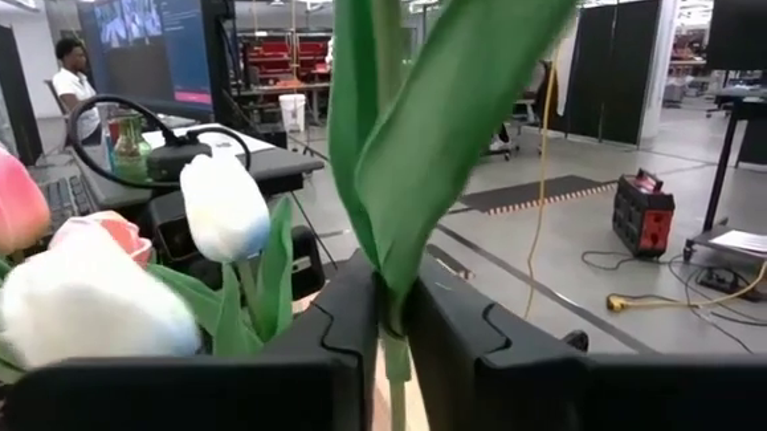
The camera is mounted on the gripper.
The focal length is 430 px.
Q: how far forward must the claw go to be level with the pink tulip at <0, 207>
A: ~2.7 in
Q: If I'm looking through this camera, how far away is the white tulip at <227, 210>?
A: ~7.0 in
Q: can u tell if the pink tulip at <0, 207> is left or right of gripper
A: left
Q: Which direction, left or right, aligns the end effector with the white tulip at <227, 210>?
A: left
